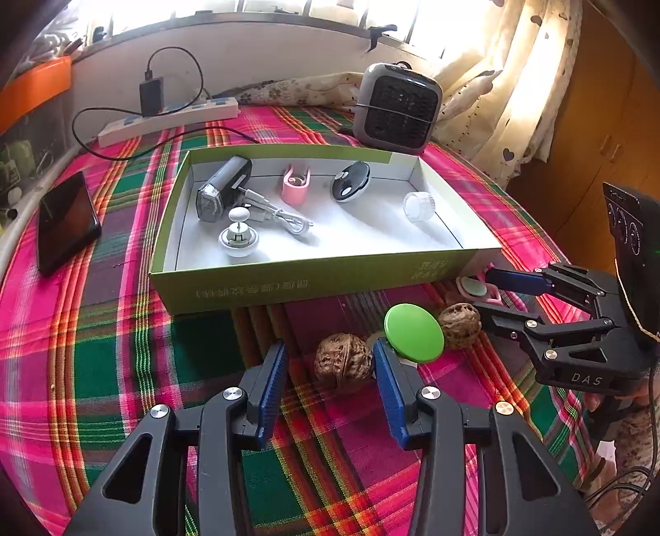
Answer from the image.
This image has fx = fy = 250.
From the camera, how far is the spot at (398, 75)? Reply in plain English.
The depth is 24.7 cm.
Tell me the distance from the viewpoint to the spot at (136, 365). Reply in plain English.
10.1 cm, roughly.
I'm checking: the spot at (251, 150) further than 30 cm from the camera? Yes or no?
No
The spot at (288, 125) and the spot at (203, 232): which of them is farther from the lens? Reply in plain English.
The spot at (288, 125), it's more distant.
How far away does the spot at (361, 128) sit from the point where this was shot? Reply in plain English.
31.1 cm or so.
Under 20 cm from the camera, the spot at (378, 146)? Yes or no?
No
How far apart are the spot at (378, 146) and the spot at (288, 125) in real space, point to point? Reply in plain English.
Somewhere around 14.4 cm.
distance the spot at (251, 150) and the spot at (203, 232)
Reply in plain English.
Straight line: 9.0 cm.
